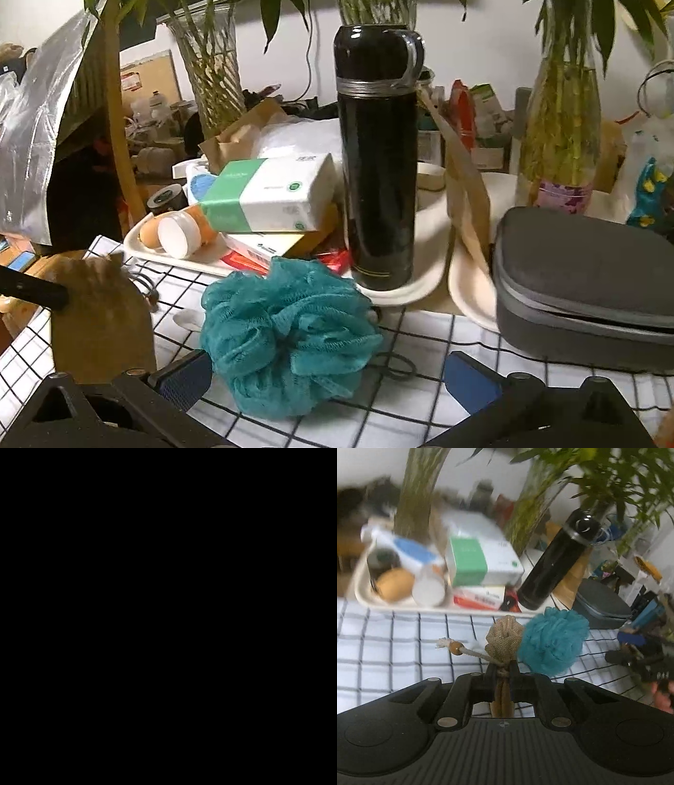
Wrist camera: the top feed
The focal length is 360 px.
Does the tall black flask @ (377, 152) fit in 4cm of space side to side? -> No.
